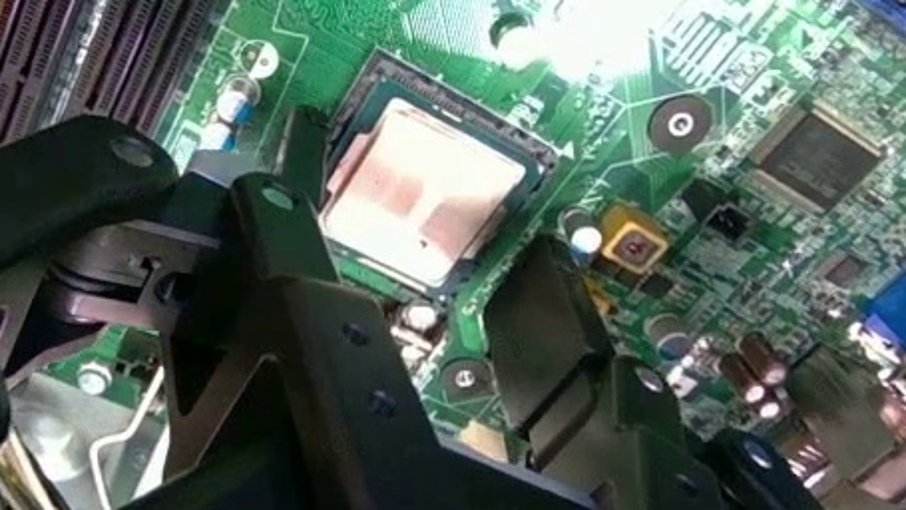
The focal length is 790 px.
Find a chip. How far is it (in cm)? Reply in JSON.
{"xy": [811, 158], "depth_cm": 15.6}
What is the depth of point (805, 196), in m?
0.16
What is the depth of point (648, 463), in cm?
9.7
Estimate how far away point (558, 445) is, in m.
0.12
